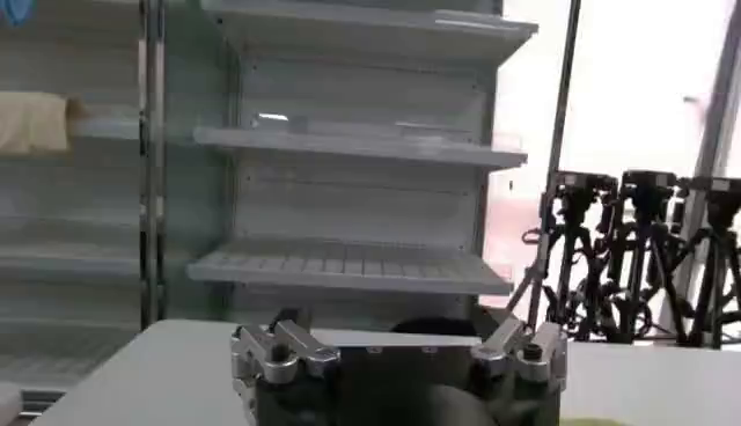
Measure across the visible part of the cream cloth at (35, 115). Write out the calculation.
True size: about 14.7 cm
Edge pixels: (35, 93), (35, 152)
Size in the image = 152 - 93 = 59 px
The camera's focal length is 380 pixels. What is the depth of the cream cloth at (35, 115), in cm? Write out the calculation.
Distance from the camera = focal length * true size / size in the image = 380 * 14.7 / 59 = 94.7 cm
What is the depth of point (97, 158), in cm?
131.8
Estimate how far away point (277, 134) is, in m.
1.00
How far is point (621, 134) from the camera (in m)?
1.63
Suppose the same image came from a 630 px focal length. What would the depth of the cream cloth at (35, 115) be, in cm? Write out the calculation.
Distance from the camera = focal length * true size / size in the image = 630 * 14.7 / 59 = 157.0 cm
